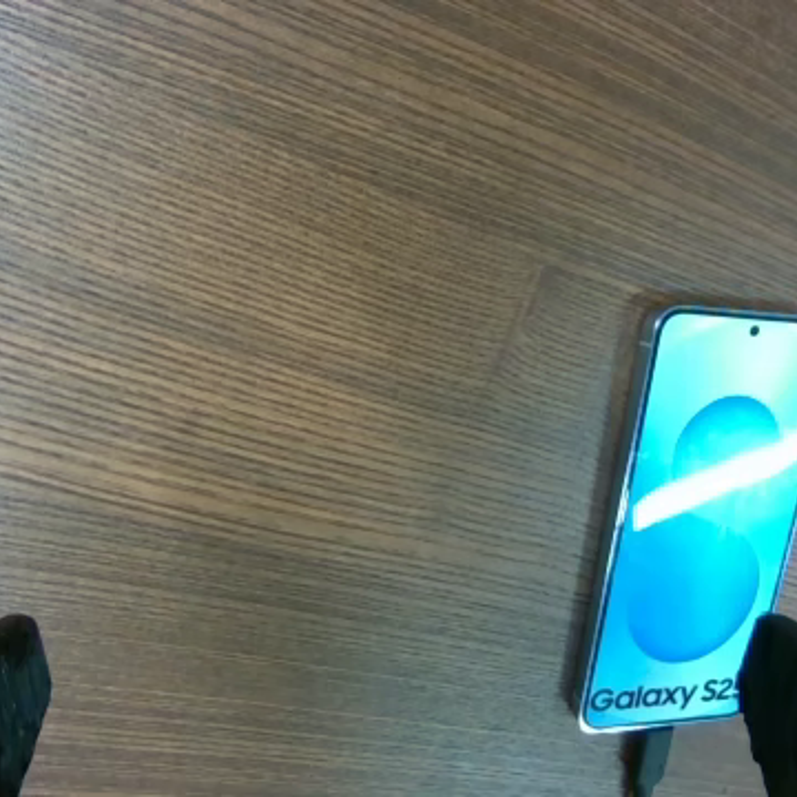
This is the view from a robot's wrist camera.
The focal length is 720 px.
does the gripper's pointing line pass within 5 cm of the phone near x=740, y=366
no
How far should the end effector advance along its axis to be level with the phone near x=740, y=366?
134 mm
